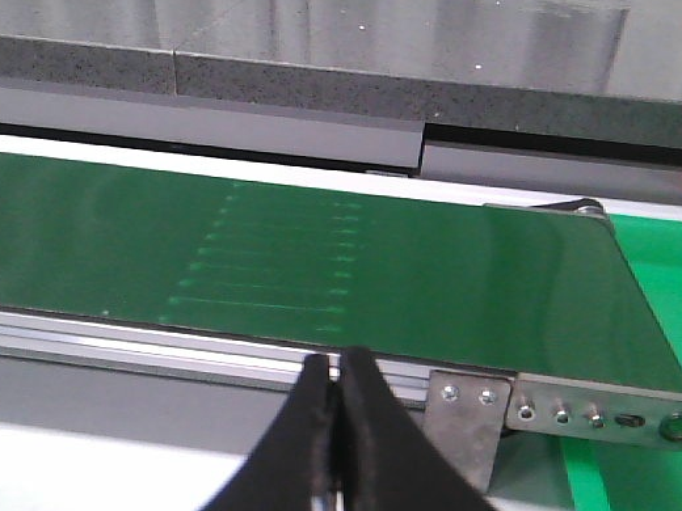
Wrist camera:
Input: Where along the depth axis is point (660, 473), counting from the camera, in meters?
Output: Maybe 0.33 m.
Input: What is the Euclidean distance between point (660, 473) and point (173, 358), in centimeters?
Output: It's about 24 cm.
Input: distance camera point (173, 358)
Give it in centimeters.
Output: Approximately 29 cm.
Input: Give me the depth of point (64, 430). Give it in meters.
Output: 0.32 m.
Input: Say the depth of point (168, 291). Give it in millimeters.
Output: That's 305 mm.
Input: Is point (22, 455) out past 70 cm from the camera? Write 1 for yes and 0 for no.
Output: 0
